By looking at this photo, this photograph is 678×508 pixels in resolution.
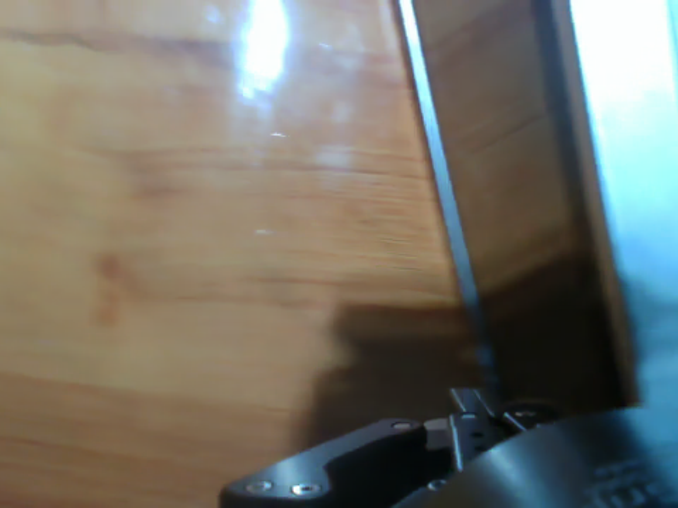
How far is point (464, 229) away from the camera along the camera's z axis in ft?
1.441

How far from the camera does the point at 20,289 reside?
1.423ft

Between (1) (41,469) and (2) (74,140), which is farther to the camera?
(1) (41,469)

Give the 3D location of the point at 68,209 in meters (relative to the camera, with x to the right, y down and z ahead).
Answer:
(-0.177, -0.029, 0.427)

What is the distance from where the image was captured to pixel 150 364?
0.444 meters

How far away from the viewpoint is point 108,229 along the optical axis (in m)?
0.430

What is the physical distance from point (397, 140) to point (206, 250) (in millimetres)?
148

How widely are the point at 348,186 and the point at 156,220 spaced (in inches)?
5.11

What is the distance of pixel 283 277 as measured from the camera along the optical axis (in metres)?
0.439

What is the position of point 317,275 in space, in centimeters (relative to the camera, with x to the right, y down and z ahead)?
(-1.5, 1.5, 44.0)

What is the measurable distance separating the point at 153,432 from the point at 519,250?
285 mm

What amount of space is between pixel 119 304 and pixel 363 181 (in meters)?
0.184

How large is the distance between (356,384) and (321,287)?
7.5 cm

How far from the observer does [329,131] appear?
426mm

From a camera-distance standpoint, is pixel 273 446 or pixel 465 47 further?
pixel 273 446

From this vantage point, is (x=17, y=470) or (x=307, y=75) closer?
(x=307, y=75)

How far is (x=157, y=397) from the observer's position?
1.468ft

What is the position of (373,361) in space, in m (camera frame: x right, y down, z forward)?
(0.025, 0.076, 0.450)

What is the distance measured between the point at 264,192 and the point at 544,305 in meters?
0.212

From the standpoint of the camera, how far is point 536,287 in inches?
17.61

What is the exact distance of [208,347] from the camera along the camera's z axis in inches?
17.48
